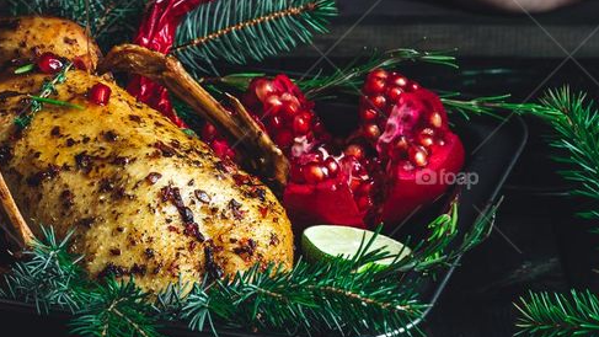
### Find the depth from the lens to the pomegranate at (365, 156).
1.4 meters

